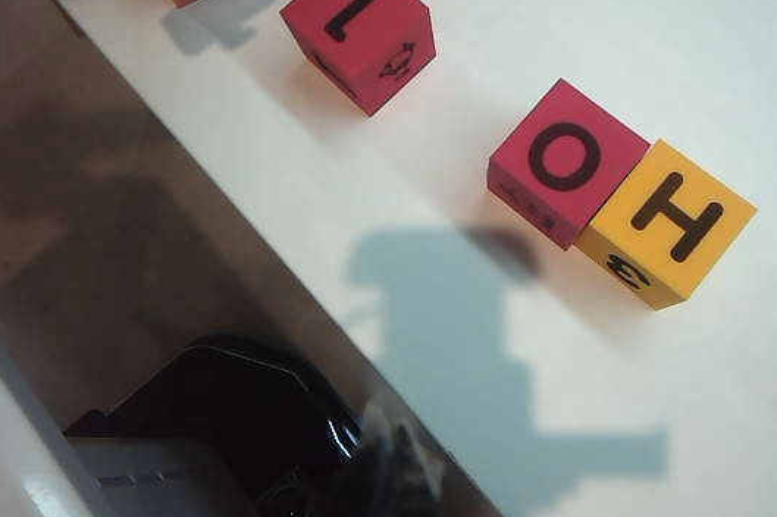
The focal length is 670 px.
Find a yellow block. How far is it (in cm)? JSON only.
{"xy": [667, 225], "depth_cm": 27.8}
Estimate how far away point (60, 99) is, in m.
1.17
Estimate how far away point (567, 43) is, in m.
0.36
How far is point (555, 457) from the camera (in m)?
0.30
